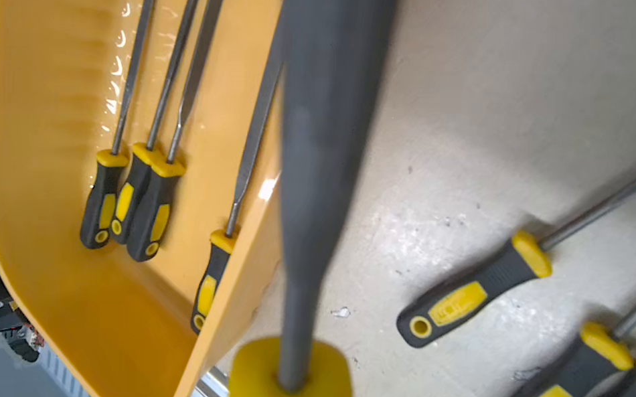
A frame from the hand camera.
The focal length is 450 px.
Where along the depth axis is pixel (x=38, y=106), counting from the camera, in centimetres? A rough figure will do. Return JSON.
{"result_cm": 23}
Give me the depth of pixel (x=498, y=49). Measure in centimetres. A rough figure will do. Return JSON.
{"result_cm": 16}
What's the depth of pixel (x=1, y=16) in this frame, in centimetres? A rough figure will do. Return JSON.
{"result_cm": 20}
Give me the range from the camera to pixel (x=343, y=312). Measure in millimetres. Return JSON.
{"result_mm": 215}
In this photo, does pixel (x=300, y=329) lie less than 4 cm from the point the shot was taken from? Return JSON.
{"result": false}
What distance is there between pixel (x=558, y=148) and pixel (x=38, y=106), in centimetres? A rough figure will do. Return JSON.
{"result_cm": 24}
